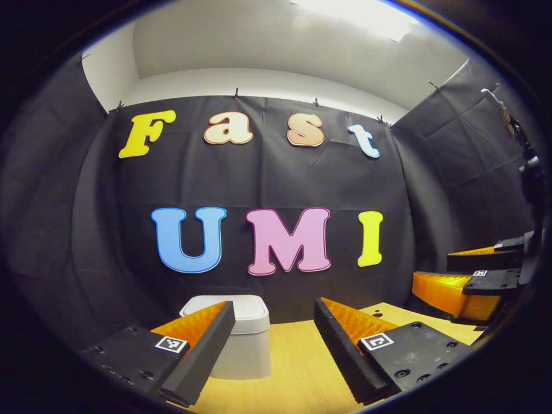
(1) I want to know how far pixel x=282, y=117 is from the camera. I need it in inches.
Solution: About 35.2 inches from the camera.
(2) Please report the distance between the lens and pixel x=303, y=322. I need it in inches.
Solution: 28.9 inches from the camera.
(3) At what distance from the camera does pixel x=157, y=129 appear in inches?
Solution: The camera is 29.7 inches from pixel x=157, y=129.
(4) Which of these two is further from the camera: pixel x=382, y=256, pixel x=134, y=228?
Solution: I'd go with pixel x=382, y=256.
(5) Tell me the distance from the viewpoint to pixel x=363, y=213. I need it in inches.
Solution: 31.9 inches from the camera.
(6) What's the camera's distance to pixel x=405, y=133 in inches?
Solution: I'd say 35.9 inches.
